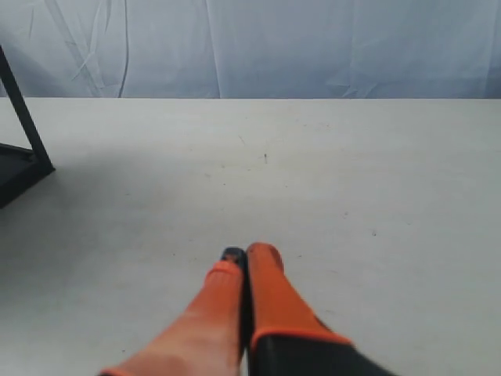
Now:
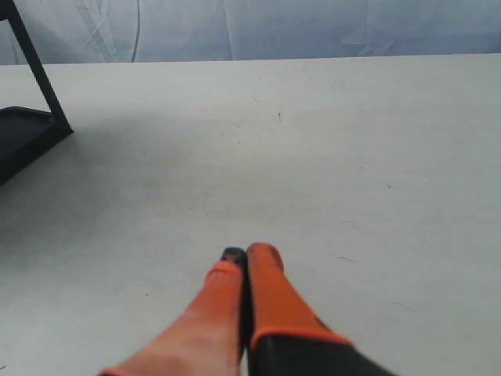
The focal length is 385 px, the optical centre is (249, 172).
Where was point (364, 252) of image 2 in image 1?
[350, 306]
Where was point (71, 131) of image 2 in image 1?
[53, 170]
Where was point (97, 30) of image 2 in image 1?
[85, 65]
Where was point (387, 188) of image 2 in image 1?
[372, 236]
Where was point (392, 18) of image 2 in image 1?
[375, 62]
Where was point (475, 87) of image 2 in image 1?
[456, 132]
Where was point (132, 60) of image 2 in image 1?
[119, 95]
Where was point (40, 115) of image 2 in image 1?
[20, 152]
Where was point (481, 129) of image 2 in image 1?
[464, 176]
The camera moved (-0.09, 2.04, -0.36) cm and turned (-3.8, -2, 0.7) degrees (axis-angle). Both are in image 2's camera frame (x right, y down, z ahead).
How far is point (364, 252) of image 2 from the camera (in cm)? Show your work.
In image 1: (350, 306)
Lens distortion: small
With the camera's turn undone = (350, 306) rotated by (3.8, 2, -0.7) degrees = (364, 278)
Shift in y = 278 - 252 = 26 px
Pixels from centre = 278 - 172 = 106 px
Depth = (focal length * move down - pixels from centre * move ahead) / shift = (385 * 2.04 - 106 * (-0.36)) / 26 = (785.4 - (-38.16)) / 26 = 823.56 / 26 = 31.7 cm
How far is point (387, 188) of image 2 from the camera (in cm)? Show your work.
In image 1: (372, 236)
Lens distortion: small
With the camera's turn undone = (372, 236) rotated by (3.8, 2, -0.7) degrees = (386, 209)
Shift in y = 209 - 188 = 21 px
Pixels from centre = 209 - 172 = 37 px
Depth = (focal length * move down - pixels from centre * move ahead) / shift = (385 * 2.04 - 37 * (-0.36)) / 21 = (785.4 - (-13.32)) / 21 = 798.72 / 21 = 38.0 cm
